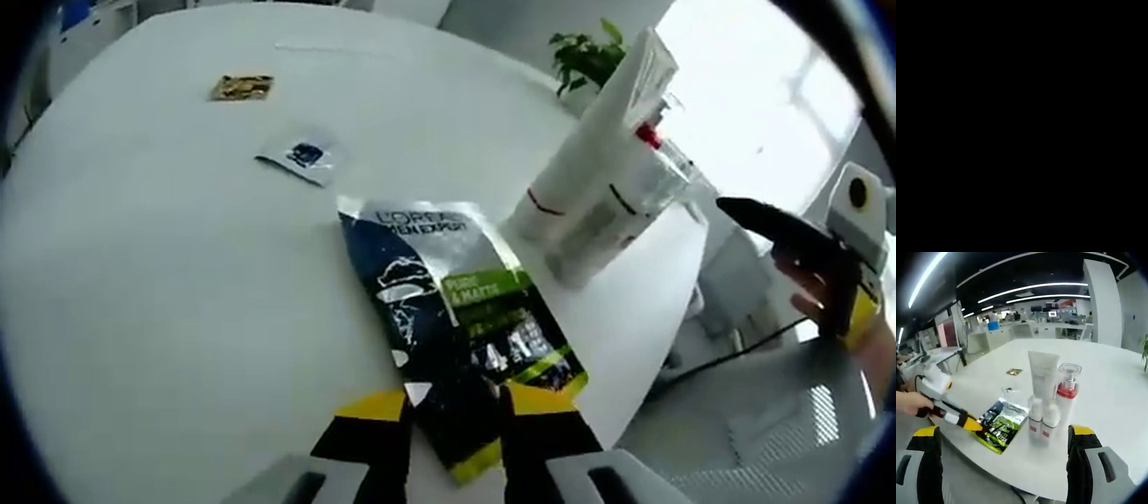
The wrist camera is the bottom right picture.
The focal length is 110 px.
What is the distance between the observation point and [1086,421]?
255mm

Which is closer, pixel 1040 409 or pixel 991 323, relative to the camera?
pixel 1040 409

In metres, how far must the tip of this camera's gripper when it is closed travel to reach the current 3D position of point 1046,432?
0.098

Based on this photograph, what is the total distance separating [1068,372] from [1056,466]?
7.55 inches

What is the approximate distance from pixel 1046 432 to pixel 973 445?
0.601 ft

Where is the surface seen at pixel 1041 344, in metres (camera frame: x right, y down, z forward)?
(0.175, -0.291, 0.943)

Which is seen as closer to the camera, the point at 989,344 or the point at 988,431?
the point at 988,431

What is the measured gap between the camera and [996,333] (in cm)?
270.6

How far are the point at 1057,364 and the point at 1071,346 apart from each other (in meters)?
0.771

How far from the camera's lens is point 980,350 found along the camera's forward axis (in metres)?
3.523

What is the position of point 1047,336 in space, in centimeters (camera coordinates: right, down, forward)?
(59.1, -91.9, 231.9)

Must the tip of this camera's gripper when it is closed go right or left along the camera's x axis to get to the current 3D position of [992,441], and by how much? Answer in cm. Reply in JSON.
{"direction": "left", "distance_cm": 5.7}

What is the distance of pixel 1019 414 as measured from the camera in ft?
1.023

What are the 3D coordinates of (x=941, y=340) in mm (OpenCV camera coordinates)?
(-672, -334, 724)

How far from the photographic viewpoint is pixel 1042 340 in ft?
3.513

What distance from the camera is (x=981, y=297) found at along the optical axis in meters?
3.813

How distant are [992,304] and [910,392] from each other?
18.236 feet

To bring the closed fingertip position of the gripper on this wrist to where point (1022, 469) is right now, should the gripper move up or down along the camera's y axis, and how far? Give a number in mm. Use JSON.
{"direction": "down", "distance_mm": 133}

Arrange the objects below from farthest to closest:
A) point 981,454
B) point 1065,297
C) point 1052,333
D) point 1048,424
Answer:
point 1065,297 > point 1052,333 > point 981,454 > point 1048,424

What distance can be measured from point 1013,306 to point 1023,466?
18.395ft

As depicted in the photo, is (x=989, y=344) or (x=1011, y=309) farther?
(x=1011, y=309)

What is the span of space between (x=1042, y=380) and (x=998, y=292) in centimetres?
525.6

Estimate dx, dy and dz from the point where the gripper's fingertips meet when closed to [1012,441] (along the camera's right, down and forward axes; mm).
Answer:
(-8, 98, 109)

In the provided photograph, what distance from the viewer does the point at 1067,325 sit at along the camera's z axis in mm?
2423

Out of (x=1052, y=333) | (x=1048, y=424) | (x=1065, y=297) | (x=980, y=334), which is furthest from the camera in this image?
(x=1065, y=297)

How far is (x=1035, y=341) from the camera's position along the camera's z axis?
1.062 metres

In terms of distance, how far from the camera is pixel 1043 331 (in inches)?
90.46
